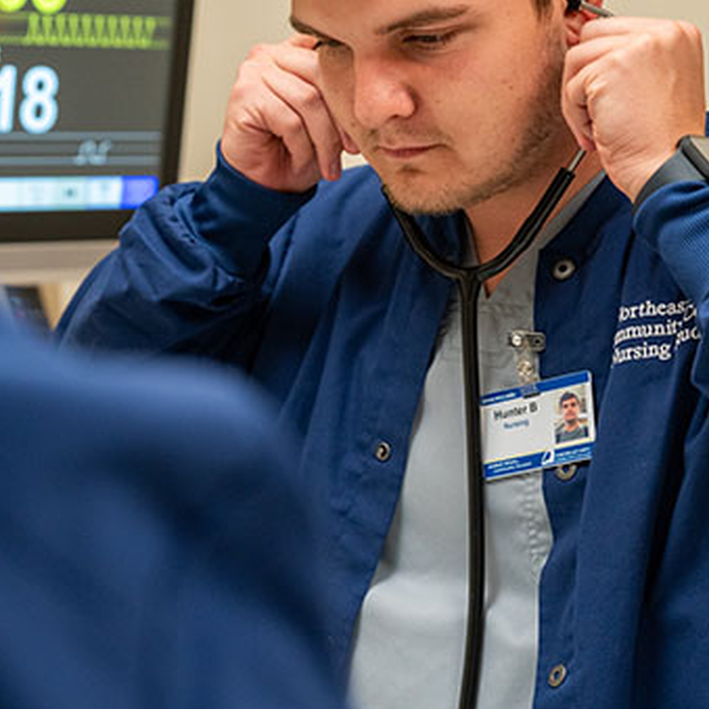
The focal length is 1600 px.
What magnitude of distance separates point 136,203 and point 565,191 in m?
1.01

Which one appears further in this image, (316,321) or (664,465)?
(316,321)

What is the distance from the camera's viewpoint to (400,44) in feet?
4.65

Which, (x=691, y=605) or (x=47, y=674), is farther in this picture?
(x=691, y=605)

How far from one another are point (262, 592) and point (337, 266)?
1217 mm

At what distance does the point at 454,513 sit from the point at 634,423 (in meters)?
0.20

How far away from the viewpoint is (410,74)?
1412 mm

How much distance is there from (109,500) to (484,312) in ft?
3.66

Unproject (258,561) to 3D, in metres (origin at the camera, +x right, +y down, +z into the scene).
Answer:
(-0.03, 0.06, 0.44)

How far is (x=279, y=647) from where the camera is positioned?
44 cm

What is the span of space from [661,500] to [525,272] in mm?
271

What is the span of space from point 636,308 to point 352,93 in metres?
0.33

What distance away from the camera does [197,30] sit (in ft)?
8.35

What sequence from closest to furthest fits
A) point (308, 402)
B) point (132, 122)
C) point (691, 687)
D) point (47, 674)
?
point (47, 674)
point (691, 687)
point (308, 402)
point (132, 122)

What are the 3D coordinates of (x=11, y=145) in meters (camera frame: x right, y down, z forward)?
(-0.49, -0.30, 2.25)

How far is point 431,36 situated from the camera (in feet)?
4.61

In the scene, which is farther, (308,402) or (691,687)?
(308,402)

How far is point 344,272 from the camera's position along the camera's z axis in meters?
1.63

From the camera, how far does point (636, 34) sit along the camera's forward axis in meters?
1.36

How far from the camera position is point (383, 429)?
150 cm

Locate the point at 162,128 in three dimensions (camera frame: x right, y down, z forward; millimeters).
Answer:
(-283, -332, 2332)

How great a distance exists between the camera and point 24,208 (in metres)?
2.28

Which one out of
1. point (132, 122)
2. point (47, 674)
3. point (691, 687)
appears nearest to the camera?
point (47, 674)
